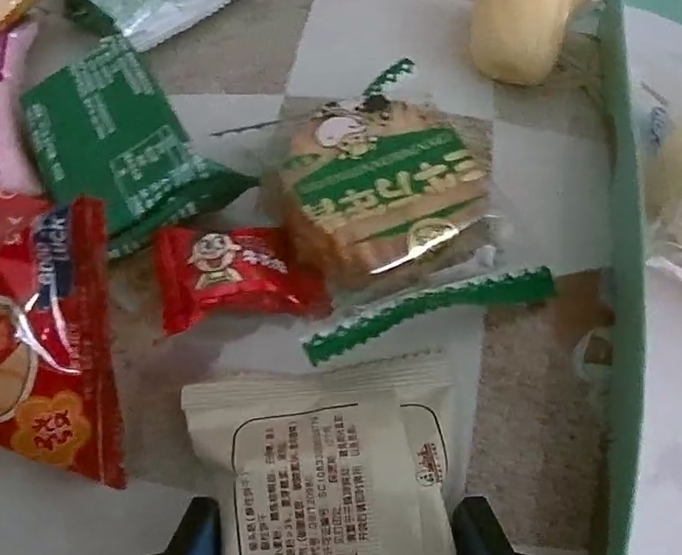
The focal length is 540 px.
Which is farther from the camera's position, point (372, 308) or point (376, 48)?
point (376, 48)

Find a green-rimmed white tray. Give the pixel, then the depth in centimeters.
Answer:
(621,275), 13.1 centimeters

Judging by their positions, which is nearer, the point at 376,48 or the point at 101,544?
the point at 101,544

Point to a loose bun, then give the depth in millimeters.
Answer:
(514, 13), 145 millimeters

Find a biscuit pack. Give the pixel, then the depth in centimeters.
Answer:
(384,197), 12.6 centimeters

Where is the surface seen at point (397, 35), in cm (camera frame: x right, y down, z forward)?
(2.0, -8.7, 17.7)

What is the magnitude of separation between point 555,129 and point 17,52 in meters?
0.194

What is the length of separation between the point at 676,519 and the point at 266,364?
0.118m

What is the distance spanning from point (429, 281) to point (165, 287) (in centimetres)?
6.3

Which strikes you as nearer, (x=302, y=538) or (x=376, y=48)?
(x=302, y=538)

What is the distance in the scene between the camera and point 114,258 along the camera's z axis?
0.482ft

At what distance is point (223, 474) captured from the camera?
0.108 metres

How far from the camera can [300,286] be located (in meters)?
0.133

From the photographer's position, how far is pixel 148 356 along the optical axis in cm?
13.7

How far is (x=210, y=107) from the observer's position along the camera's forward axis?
168mm

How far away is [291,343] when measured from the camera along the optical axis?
136 mm

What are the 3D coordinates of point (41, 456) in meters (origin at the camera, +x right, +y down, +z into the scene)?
(-0.073, 0.041, 0.110)

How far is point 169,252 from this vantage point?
128 mm

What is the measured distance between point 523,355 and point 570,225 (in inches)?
1.70

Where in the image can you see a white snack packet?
(323, 451)

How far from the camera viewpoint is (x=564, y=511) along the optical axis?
0.117 metres
